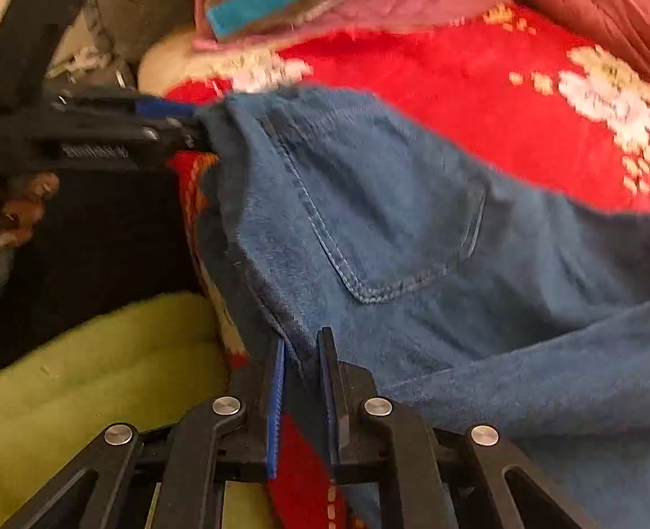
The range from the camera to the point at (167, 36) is twenty-two inches.
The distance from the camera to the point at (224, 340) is seven inches.
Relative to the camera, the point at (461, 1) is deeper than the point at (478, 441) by sixteen inches.
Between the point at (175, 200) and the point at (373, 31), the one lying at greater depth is the point at (373, 31).
